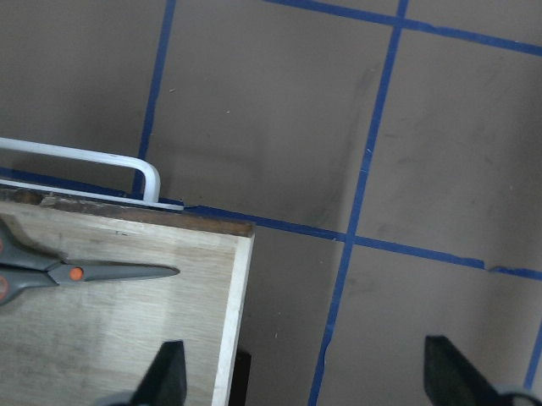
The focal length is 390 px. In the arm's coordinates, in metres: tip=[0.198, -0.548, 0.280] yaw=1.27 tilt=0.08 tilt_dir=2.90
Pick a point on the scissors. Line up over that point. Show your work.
Scissors: at (27, 268)
Where the gripper would land: (287, 250)
Offset right in the picture ≈ -0.213 m
Offset up in the picture ≈ 0.007 m (measured parallel to the ground, though from here the point appears below the landing spot)
Picture right, in the arm's axes = (cos(yaw), sin(yaw)) = (cos(1.27), sin(1.27)) = (0.296, 0.955)
Picture up, in the arm's axes = (-sin(yaw), cos(yaw)) = (-0.955, 0.296)
Move = offset right × picture right + offset up × picture up = -0.213 × (0.296, 0.955) + 0.007 × (-0.955, 0.296) = (-0.070, -0.201) m
Goal = tip + move = (0.198, -0.548) + (-0.070, -0.201) = (0.128, -0.749) m
Length of the move = √((-0.070)² + (-0.201)²) = 0.213 m
Lined up before the move (within 0.02 m)? 0.213 ≥ 0.02, so no
